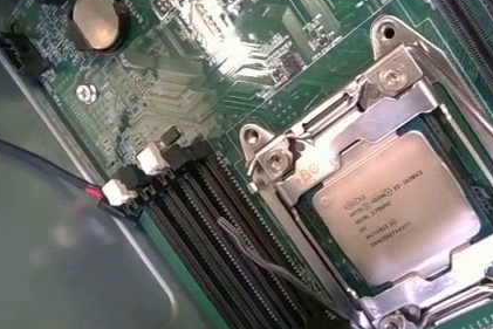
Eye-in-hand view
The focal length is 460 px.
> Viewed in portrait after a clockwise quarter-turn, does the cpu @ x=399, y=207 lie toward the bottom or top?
bottom
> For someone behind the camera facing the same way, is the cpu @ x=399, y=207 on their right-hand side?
yes
